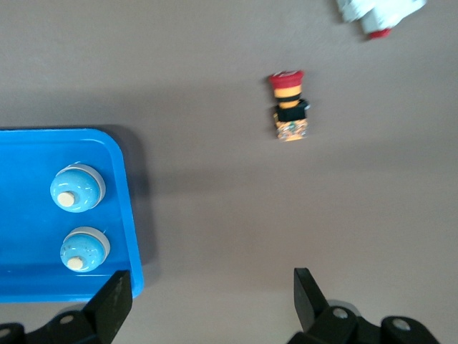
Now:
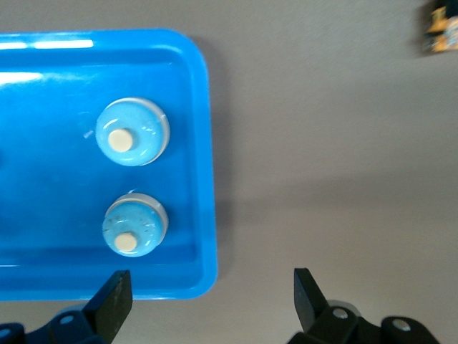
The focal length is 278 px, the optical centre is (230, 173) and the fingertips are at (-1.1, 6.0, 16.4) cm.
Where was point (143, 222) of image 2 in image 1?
[87, 249]
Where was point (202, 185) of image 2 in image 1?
[126, 225]
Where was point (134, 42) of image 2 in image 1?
[71, 137]
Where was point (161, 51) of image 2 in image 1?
[90, 141]
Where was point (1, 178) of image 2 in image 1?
out of view
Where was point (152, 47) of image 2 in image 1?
[82, 140]
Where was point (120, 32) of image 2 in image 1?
[59, 131]
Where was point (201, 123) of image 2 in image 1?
[121, 185]
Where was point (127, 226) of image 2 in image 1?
[76, 252]
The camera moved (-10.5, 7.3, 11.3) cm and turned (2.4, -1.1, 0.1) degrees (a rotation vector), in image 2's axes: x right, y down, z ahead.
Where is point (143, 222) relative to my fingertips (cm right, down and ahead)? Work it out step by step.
Same point in image 1: (87, 249)
Lens distortion: small
With the camera's turn undone = (87, 249) rotated by (-2.4, 1.1, -0.1) degrees = (92, 261)
Parallax in x = 92 - 143 = -51 px
Pixels from centre = 92 - 230 = -138 px
Depth = (focal length · move right - pixels from centre · move ahead) / parallax = (278 · (-10.5) - (-138) · 11.3) / (-51) = (-2919 - (-1559.4)) / (-51) = -1359.6 / (-51) = 26.7 cm
Right of the camera ≈ -8.5 cm
Down from the camera ≈ 4.8 cm
Offset = (right, down, depth) - fingertips = (-8.5, 4.8, 26.7) - (-1.1, 6.0, 16.4) = (-7.4, -1.2, 10.3) cm
Between the fingers? no
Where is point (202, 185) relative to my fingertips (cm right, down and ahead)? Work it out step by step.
Same point in image 1: (126, 225)
Lens distortion: small
With the camera's turn undone = (126, 225) rotated by (-2.4, 1.1, -0.1) degrees = (131, 237)
Parallax in x = 131 - 202 = -71 px
Pixels from centre = 131 - 230 = -99 px
Depth = (focal length · move right - pixels from centre · move ahead) / parallax = (278 · (-10.5) - (-99) · 11.3) / (-71) = (-2919 - (-1118.7)) / (-71) = -1800.3 / (-71) = 25.4 cm
Right of the camera = (x - centre x) · depth / focal length = (202 - 230) · 25.4 / 278 = -2.6 cm
Down from the camera = (y - centre y) · depth / focal length = (185 - 173) · 25.4 / 278 = 1.1 cm
Offset = (right, down, depth) - fingertips = (-2.6, 1.1, 25.4) - (-1.1, 6.0, 16.4) = (-1.5, -4.9, 9.0) cm
Between the fingers? no
